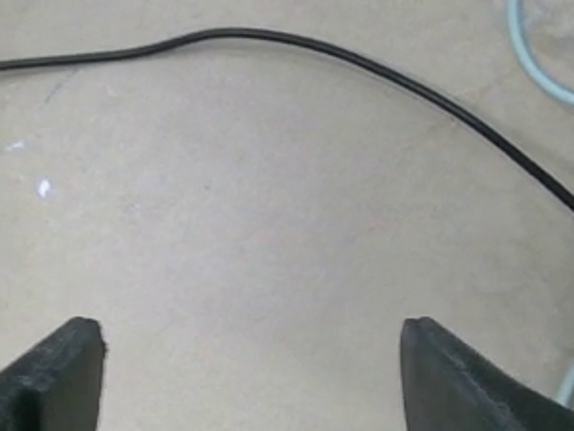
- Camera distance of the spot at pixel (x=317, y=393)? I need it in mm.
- 283 mm.
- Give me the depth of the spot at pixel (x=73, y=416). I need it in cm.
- 12.0 cm.
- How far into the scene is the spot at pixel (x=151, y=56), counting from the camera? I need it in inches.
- 12.5 in.
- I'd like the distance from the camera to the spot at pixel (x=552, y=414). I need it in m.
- 0.098 m.
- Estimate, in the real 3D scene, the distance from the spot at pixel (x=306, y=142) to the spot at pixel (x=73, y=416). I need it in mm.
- 194 mm.
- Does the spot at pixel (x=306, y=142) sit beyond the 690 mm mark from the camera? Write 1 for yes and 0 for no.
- 0
